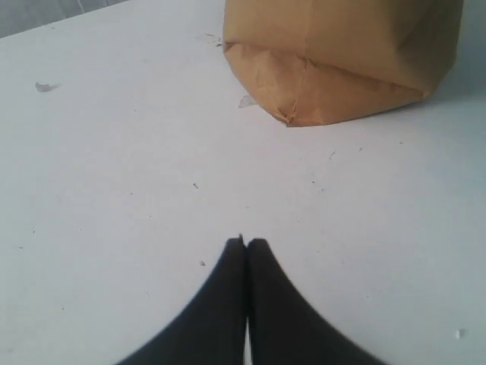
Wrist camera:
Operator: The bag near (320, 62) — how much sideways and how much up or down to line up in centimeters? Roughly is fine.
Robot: Right 7 centimeters and up 4 centimeters
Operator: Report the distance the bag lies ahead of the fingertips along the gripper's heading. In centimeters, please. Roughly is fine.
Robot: 23 centimeters
